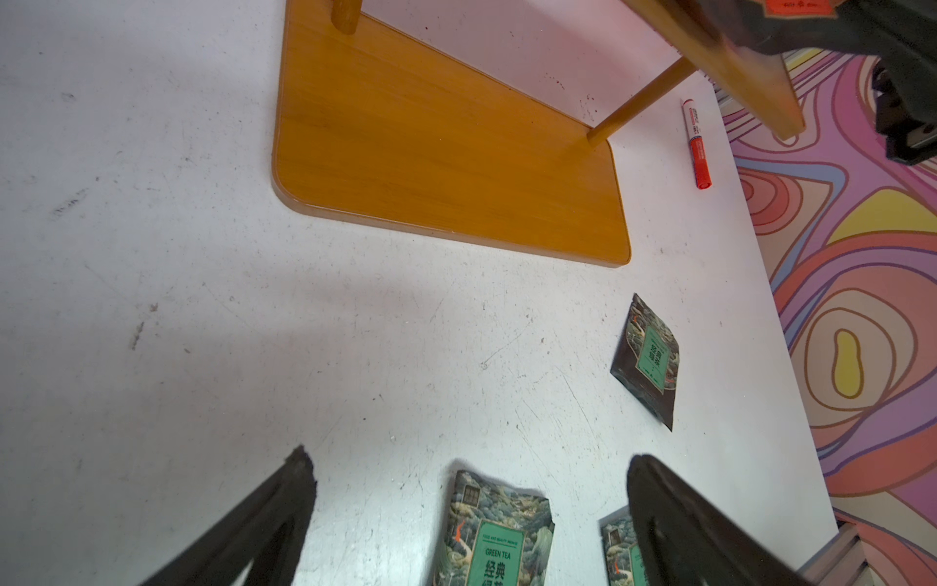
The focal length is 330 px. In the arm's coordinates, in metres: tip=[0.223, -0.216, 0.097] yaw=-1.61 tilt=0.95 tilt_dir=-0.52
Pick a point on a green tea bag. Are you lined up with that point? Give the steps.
Green tea bag: pixel (496, 542)
Going straight down, the gripper lands at: (379, 448)
Offset right in the image ~ 0.067 m
Offset up in the image ~ -0.047 m
Image right, in the arm's axes = (cos(yaw), sin(yaw)) = (cos(-1.61), sin(-1.61)) = (-0.039, -0.999)
Image up, in the arm's axes = (-sin(yaw), cos(yaw)) = (0.999, -0.039)
Move = offset right * image right + offset up * image up = 0.067 * (-0.039, -0.999) + (-0.047) * (0.999, -0.039) = (-0.050, -0.065) m
New position = tip + move = (0.223, -0.216) + (-0.050, -0.065) = (0.173, -0.281) m
Distance to move = sqrt((-0.050)**2 + (-0.065)**2) = 0.082 m
Lined up (within 0.02 m)? 0.082 >= 0.02, so no
